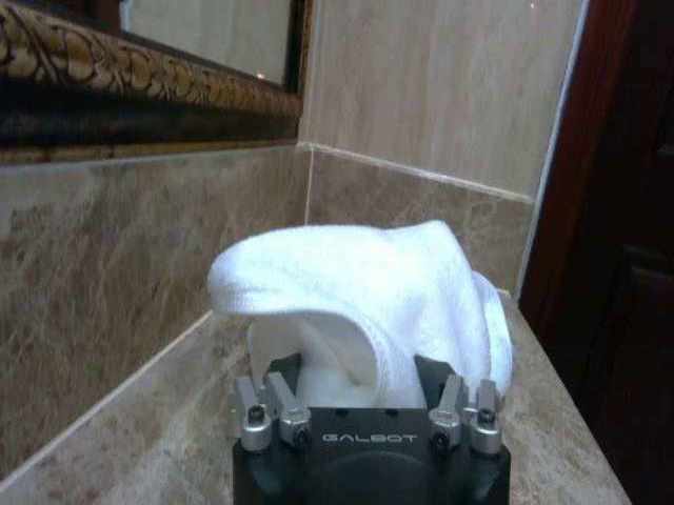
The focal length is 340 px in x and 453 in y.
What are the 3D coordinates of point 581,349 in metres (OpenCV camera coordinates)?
(0.467, 0.137, 0.667)

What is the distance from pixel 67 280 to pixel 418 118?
0.500 meters

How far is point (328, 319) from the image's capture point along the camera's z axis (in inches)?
7.48

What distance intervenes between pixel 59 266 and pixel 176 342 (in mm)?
127

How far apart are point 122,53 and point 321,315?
15.6 centimetres

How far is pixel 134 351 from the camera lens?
9.86 inches

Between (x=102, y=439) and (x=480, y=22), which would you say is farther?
(x=480, y=22)

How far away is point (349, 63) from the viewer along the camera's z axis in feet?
1.877

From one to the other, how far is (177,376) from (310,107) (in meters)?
0.420

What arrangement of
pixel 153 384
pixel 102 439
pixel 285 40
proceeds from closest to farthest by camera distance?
pixel 102 439 < pixel 153 384 < pixel 285 40

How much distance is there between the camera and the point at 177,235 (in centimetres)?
27.9

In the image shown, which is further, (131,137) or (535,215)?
(535,215)

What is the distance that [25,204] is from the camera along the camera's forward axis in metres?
0.165

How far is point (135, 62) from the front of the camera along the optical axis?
7.92 inches

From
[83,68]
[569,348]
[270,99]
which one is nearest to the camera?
[83,68]

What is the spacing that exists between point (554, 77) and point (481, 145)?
0.123 meters

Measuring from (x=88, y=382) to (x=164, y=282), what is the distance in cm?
7.5

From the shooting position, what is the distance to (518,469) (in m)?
0.255

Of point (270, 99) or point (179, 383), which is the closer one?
point (179, 383)

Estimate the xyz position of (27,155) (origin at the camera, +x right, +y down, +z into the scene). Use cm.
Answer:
(-15.4, -3.7, 16.9)

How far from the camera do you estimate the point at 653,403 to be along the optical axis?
2.169 feet

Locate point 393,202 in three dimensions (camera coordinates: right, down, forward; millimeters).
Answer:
(87, -68, 579)

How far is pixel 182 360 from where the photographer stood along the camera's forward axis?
28.6 cm
